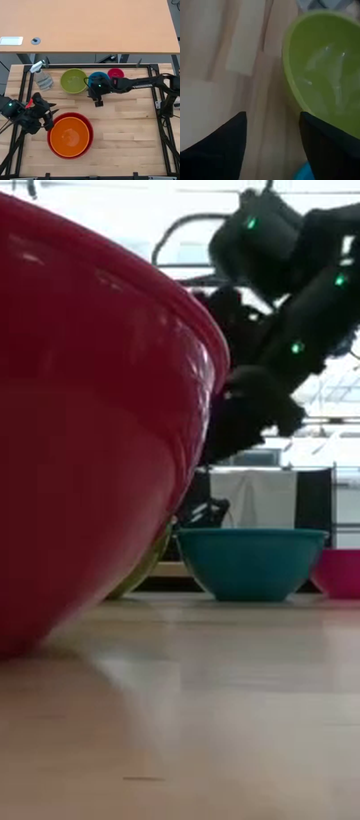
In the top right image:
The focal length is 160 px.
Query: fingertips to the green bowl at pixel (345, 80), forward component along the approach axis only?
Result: 0.136 m.
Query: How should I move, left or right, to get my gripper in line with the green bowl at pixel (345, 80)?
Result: Right.
